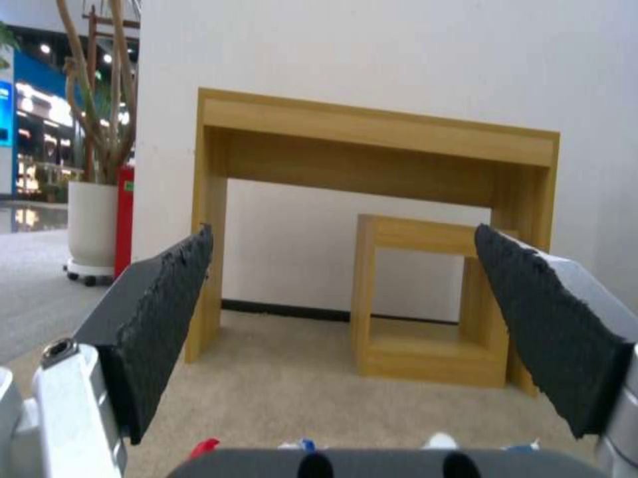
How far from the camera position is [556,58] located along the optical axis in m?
1.780

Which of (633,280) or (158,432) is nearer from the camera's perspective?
(158,432)

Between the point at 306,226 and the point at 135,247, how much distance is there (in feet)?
3.006

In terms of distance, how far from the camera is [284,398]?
1.021 m

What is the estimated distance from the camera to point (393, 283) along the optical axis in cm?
178.7

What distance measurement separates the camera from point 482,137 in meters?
1.189

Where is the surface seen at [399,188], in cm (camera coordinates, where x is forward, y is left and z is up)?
(150.7, -37.7, 17.6)

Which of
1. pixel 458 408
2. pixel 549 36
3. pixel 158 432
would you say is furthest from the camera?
pixel 549 36

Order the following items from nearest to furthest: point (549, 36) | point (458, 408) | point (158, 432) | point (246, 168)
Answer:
point (158, 432)
point (458, 408)
point (246, 168)
point (549, 36)

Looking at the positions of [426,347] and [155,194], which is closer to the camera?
[426,347]

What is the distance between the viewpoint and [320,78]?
5.674ft

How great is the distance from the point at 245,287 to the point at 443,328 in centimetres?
102.9

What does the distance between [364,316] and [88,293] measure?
151.8cm

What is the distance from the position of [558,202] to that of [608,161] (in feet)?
1.123

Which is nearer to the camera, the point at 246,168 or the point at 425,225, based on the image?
the point at 425,225

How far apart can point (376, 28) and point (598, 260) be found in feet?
5.309

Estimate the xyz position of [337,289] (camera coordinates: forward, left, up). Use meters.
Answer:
(1.785, -0.100, -0.211)

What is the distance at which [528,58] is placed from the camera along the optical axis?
5.816 ft

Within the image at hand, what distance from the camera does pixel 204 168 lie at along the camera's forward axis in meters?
1.162

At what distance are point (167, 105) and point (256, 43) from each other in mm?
536

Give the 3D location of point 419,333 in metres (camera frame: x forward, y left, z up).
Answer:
(1.432, -0.447, -0.317)

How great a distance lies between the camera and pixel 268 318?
1.715 meters

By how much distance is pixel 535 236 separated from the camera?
3.971 feet
